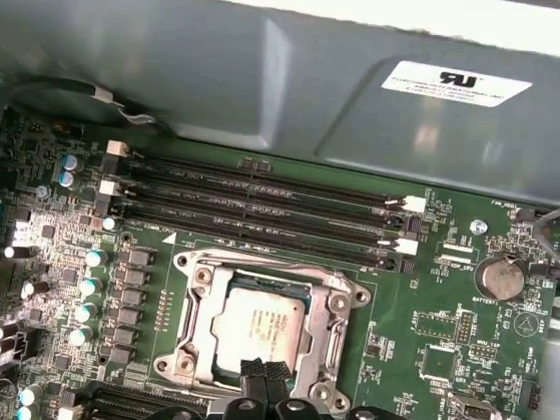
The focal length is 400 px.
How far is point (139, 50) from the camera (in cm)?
12.1
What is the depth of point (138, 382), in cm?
20.8
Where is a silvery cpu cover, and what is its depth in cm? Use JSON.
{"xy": [318, 325], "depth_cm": 19.8}
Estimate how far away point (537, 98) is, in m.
0.094
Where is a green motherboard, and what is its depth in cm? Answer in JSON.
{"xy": [440, 330], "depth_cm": 20.2}
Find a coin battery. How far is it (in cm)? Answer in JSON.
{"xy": [498, 277], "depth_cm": 19.5}
